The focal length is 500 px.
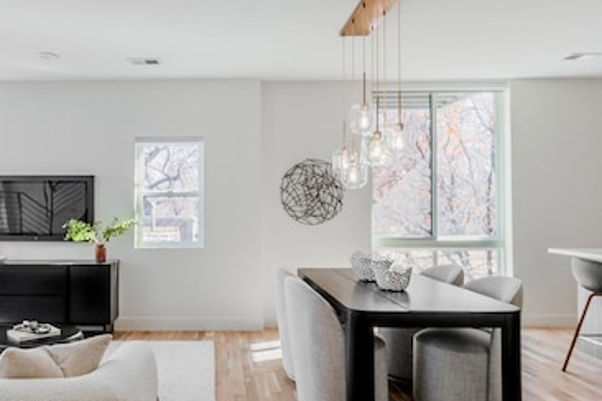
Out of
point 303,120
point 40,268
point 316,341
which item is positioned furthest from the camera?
point 303,120

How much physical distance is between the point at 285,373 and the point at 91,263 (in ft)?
7.68

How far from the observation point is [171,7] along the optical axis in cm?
353

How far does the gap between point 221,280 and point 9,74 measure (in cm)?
312

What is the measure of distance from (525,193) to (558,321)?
144 centimetres

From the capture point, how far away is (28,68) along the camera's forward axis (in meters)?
4.77

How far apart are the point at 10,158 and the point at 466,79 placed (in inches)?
202

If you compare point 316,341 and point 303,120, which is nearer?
point 316,341

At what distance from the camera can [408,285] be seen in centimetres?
333

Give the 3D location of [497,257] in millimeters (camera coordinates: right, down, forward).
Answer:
(2191, 670, 5999)

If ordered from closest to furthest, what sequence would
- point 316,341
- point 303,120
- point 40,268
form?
point 316,341 < point 40,268 < point 303,120

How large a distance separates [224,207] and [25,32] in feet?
8.27

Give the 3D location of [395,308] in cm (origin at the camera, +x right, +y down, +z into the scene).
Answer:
(47, 56, 260)

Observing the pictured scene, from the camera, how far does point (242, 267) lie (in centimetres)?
536

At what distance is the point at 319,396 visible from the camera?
2792 millimetres

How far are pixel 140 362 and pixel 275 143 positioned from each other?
158 inches

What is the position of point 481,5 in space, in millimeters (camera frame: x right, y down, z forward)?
(1240, -1366, 3859)

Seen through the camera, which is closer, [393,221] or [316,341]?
[316,341]

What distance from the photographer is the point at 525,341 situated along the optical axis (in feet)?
16.6

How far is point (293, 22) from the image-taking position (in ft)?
12.9

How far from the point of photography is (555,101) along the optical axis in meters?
6.01

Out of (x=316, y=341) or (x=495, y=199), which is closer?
(x=316, y=341)

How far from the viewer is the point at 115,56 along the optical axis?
4534mm
